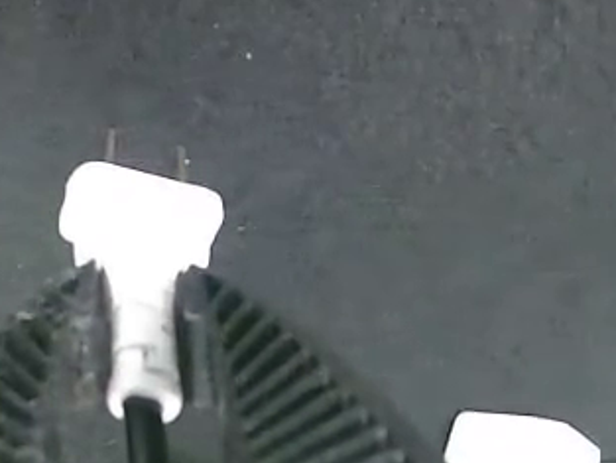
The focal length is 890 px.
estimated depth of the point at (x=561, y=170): 29.8 cm
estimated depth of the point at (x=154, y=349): 12.5 cm
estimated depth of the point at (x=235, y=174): 24.7 cm
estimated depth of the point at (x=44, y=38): 21.1 cm
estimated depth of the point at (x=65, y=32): 21.3 cm
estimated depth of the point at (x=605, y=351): 33.5 cm
